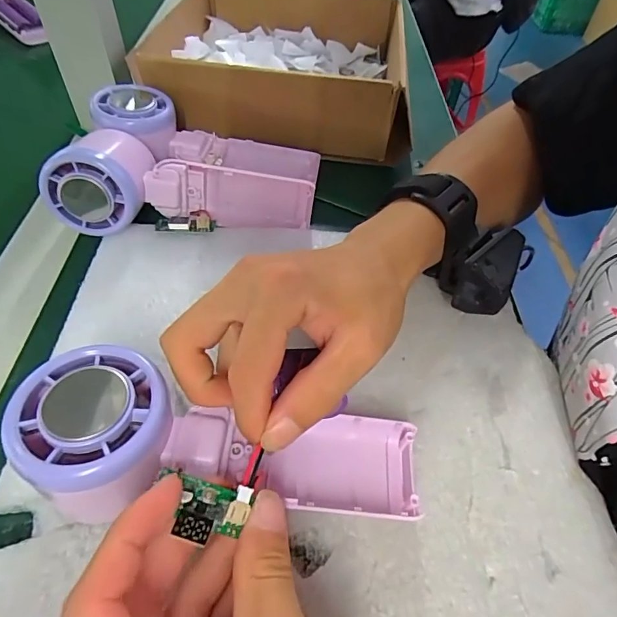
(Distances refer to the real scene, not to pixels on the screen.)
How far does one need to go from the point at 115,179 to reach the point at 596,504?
1.037 feet

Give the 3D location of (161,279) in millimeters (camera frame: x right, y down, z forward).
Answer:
(-90, -19, 286)

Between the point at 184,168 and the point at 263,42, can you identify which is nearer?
the point at 184,168

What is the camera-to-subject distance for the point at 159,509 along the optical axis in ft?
0.517

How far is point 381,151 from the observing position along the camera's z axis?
0.368 m

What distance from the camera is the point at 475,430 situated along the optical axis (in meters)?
0.237

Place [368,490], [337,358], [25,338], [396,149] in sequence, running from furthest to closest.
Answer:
1. [396,149]
2. [25,338]
3. [368,490]
4. [337,358]

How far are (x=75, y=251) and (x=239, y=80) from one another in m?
0.169

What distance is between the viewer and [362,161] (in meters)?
0.380

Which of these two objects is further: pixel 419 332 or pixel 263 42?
pixel 263 42

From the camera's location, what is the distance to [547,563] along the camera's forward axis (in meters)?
0.204

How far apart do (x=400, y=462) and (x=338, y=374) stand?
6.5 cm

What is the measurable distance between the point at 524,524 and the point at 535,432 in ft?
0.154

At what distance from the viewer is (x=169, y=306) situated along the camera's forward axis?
0.276m

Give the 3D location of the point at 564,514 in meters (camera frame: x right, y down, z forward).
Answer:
(0.121, 0.096, 0.214)

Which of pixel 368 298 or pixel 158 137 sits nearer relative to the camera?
pixel 368 298

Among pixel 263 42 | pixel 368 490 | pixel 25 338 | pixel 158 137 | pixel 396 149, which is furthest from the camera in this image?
pixel 263 42

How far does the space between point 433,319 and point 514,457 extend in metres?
0.088

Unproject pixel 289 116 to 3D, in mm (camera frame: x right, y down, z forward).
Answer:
(-15, -156, 354)

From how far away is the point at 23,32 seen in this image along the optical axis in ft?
1.546

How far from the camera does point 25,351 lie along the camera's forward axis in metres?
0.266

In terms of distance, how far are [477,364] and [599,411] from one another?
0.219 feet

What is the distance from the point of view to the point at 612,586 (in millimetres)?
200
